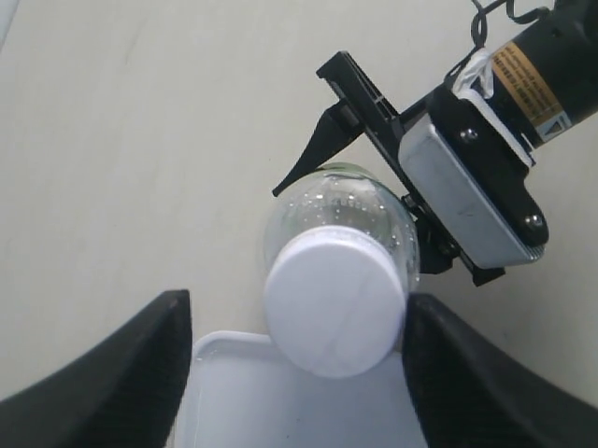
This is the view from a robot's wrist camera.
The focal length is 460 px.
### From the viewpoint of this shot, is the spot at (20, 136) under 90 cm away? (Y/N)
Y

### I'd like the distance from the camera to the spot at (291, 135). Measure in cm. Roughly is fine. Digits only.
39

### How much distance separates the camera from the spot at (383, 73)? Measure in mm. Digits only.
382

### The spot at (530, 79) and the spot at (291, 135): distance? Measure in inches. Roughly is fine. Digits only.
8

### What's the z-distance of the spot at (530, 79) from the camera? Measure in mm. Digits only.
233

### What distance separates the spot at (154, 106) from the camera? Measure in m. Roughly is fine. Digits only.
0.42

